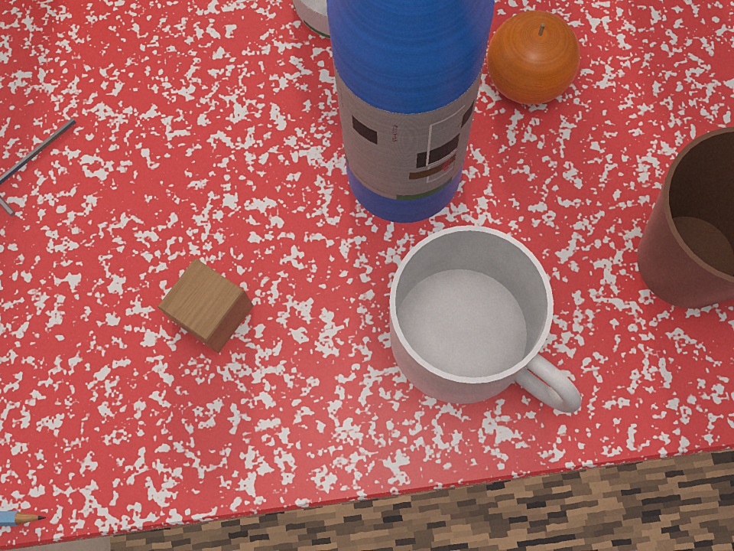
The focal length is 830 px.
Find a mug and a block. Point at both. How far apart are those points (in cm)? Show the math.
Mug: at (475, 319), depth ≈ 51.8 cm
Block: at (206, 304), depth ≈ 49.1 cm
Gap across the image ≈ 16.3 cm
Depth gap = 51.8 − 49.1 = 2.7 cm
Total distance = √(gap across the image² + depth gap²) = √(16.3² + 2.7²) = 16.5 cm
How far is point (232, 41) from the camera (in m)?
0.585
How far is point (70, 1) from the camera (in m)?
0.599
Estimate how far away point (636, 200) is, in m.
0.542
